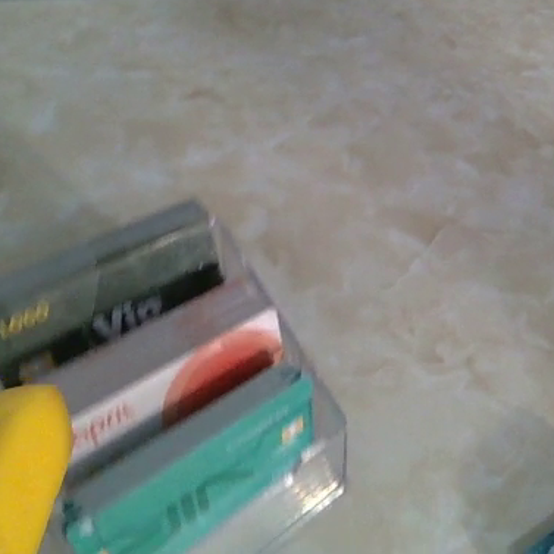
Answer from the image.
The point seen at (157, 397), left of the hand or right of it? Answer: Left
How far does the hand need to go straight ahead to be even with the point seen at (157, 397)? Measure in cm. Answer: About 8.1 cm
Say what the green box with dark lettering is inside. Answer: The green box is inside a clear plastic container.
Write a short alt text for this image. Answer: A blurry close-up of small printed boxes in a clear container on a beige marbled surface, with a yellow gripper finger at the left edge.
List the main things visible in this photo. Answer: Clear container, several small printed boxes, yellow gripper finger, marbled surface
